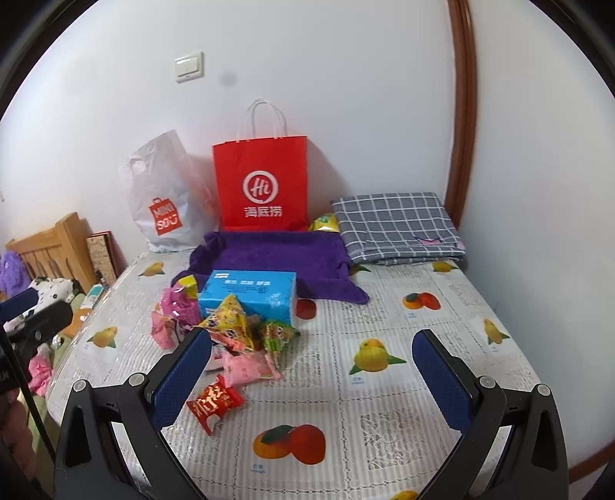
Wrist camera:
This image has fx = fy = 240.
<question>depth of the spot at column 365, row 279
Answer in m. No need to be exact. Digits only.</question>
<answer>0.49</answer>
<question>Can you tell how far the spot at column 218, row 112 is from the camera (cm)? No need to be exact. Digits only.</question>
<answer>52</answer>
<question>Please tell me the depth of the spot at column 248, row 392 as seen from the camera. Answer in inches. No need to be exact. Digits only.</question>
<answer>11</answer>
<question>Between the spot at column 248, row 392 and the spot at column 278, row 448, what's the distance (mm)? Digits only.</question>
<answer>88</answer>
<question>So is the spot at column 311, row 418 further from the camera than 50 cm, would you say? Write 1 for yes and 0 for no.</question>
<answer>0</answer>
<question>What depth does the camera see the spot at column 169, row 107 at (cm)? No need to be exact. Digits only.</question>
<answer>49</answer>
